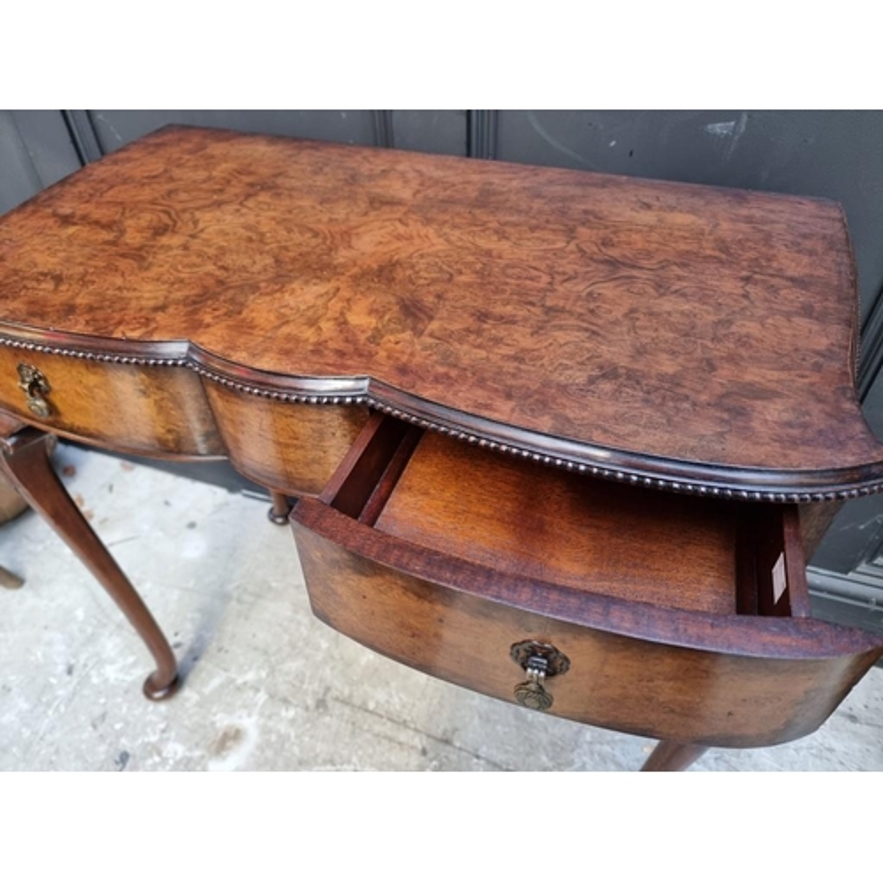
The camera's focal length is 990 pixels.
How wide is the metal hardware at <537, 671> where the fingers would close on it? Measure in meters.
0.049 meters
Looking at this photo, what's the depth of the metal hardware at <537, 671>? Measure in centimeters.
The depth is 70.7 centimeters.
